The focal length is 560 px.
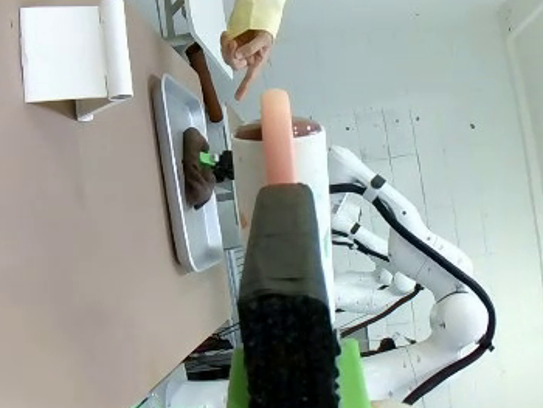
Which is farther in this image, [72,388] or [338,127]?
[338,127]

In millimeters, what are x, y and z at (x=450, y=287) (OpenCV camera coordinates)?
(376, 173, 1123)

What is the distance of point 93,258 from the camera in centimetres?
61.7

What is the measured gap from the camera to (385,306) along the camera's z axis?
2.19 meters

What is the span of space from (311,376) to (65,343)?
475mm

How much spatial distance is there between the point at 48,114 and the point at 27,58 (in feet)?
0.23

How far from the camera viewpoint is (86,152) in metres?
0.64

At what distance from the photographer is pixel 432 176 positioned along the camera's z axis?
3.79 m

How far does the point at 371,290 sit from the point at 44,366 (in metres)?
1.85

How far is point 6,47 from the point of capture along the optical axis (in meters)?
0.48

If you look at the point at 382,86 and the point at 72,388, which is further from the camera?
the point at 382,86

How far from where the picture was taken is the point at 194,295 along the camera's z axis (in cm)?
101.0

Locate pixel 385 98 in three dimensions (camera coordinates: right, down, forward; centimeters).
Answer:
(80.4, -75.3, 386.6)

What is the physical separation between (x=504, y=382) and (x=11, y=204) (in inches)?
153.30

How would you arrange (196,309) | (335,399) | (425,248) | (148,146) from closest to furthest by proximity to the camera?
(335,399), (148,146), (196,309), (425,248)

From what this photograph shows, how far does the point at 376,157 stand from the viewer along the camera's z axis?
3844 mm

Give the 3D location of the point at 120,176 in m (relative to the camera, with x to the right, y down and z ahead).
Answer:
(-0.205, -0.039, 0.740)

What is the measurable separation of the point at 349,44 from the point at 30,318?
376.5cm

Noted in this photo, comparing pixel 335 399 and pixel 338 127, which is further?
pixel 338 127

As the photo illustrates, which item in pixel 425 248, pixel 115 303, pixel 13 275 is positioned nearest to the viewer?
pixel 13 275

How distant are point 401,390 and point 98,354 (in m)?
0.73

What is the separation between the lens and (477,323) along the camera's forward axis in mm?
1082

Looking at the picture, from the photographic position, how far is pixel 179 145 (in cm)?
107.9
